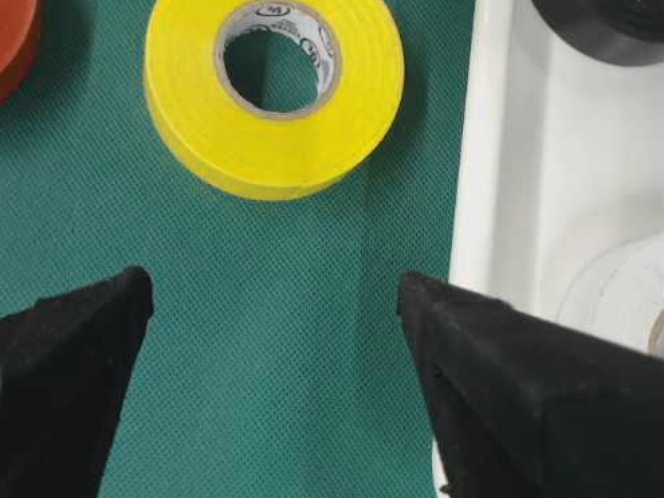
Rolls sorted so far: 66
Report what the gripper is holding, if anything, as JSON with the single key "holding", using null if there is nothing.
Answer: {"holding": null}
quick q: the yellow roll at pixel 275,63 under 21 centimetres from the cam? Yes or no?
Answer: no
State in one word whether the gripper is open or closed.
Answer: Open
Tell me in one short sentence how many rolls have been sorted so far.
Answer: 66 rolls have been sorted so far.
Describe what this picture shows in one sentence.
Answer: Two dark gripper fingers reach over a green textured surface with a yellow roll of tape on it, beside a white tray holding a white roll and a black round object, with part of a red object at the top left.
